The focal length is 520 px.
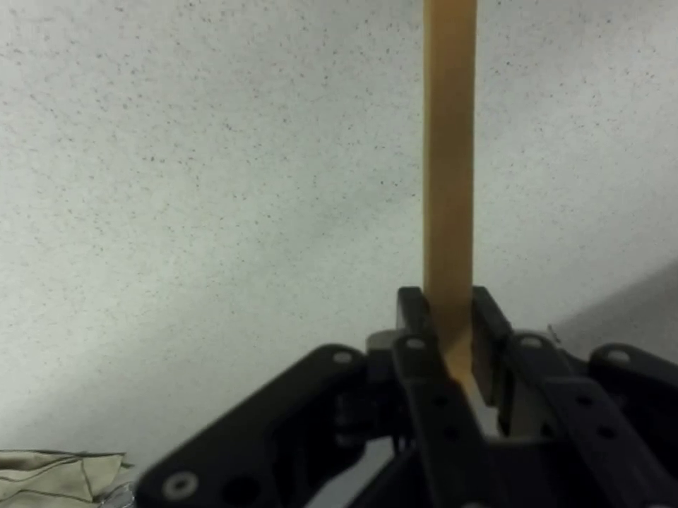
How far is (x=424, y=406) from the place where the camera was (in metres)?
0.096

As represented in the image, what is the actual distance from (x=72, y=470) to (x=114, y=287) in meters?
0.286

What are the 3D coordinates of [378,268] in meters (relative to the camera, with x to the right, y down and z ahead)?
(0.034, 0.012, 0.436)

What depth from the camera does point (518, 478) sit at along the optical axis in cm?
8.6

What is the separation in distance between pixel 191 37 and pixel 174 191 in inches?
4.08

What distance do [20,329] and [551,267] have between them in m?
0.455

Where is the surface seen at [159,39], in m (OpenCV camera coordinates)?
(-0.093, -0.112, 0.272)

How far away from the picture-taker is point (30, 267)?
1.184 ft

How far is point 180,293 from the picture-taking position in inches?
16.11

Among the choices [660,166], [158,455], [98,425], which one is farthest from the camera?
[158,455]

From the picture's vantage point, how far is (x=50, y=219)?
33.6 cm

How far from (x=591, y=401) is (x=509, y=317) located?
0.455 meters

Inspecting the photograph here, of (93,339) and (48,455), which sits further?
(48,455)

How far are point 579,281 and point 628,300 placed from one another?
0.079 meters

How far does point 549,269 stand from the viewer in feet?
1.592

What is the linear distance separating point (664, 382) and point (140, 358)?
42.9 centimetres

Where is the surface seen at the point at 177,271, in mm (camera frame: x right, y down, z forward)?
(-121, 13, 391)

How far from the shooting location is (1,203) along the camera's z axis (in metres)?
0.321

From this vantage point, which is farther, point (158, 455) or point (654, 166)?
point (158, 455)

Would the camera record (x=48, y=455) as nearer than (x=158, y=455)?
Yes

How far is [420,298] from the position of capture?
156mm

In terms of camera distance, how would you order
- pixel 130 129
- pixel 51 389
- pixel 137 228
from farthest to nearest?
1. pixel 51 389
2. pixel 137 228
3. pixel 130 129

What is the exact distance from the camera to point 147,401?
0.507m
